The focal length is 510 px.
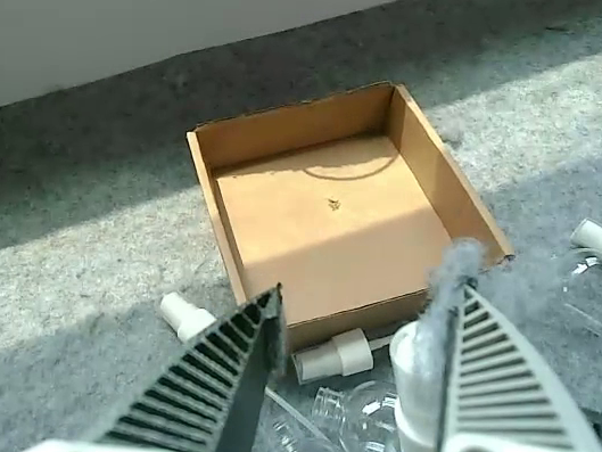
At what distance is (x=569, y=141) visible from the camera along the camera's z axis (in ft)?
1.230

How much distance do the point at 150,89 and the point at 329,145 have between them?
0.153 meters

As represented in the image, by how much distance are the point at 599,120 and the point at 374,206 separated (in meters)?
0.189

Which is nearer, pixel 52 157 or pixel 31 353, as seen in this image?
pixel 31 353

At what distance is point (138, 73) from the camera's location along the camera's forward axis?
42.0 centimetres

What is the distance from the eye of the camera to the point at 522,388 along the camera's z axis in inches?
3.52

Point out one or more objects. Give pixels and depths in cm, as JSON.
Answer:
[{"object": "box", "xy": [330, 216], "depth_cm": 34.0}]

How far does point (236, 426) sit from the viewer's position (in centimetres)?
9.6

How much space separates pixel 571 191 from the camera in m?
0.351

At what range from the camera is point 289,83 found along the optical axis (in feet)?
1.348

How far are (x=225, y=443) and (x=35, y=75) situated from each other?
0.403 meters

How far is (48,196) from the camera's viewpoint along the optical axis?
1.157ft

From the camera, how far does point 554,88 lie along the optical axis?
40.5 centimetres

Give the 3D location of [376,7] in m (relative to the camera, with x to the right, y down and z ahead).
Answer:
(0.067, -0.196, 0.464)

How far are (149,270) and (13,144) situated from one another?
15.8 cm

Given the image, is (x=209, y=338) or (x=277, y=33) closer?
(x=209, y=338)

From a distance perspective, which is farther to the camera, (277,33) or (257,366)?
(277,33)

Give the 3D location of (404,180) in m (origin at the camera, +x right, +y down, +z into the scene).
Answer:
(0.071, -0.031, 0.356)
